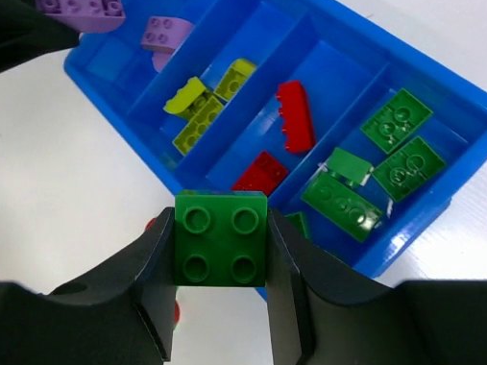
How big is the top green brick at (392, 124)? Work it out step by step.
Physical size ~ 4.7 cm
Endpoints: (374, 143), (417, 100)
Apparent size = sqrt((417 - 374)**2 + (143 - 100)**2) = 61 px
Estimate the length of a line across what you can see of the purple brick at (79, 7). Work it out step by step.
Physical size ~ 6.2 cm
Endpoints: (37, 4), (123, 11)
Apparent size = sqrt((123 - 37)**2 + (11 - 4)**2) = 86 px
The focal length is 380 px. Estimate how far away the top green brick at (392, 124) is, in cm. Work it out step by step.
Depth = focal length * physical size / apparent size = 380 * 4.7 / 61 = 29.3 cm
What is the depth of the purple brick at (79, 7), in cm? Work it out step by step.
Depth = focal length * physical size / apparent size = 380 * 6.2 / 86 = 27.4 cm
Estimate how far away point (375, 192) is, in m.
0.32
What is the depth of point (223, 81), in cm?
37.2
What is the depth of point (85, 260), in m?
0.44
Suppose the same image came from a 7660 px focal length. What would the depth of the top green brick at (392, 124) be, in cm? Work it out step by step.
Depth = focal length * physical size / apparent size = 7660 * 4.7 / 61 = 590.2 cm
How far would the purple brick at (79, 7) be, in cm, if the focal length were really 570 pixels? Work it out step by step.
Depth = focal length * physical size / apparent size = 570 * 6.2 / 86 = 41.1 cm
